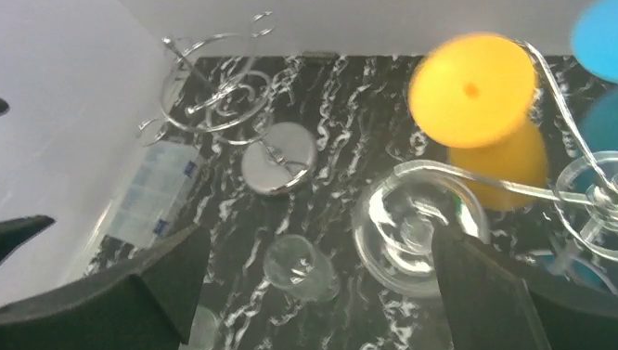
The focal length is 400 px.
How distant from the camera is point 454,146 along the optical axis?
238mm

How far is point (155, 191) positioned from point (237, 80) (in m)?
0.28

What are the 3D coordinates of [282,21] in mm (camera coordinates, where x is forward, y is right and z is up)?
(768, -49, 290)

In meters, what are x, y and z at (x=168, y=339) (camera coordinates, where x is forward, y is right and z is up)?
(0.112, -0.039, -0.046)

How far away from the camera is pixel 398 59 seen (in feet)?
2.38

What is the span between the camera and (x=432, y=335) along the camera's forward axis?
0.49 meters

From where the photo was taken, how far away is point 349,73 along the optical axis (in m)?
0.76

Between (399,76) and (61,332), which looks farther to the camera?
(399,76)

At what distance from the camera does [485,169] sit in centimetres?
26.0

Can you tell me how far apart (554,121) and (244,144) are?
1.701 feet

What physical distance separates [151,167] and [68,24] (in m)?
0.32

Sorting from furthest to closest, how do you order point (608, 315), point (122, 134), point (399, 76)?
point (122, 134) > point (399, 76) > point (608, 315)

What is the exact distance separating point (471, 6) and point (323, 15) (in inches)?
9.89

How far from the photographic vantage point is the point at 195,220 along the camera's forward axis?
2.402 ft

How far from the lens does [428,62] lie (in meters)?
0.27

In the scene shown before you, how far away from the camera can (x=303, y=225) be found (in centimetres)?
64.1

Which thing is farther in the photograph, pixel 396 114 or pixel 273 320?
pixel 396 114
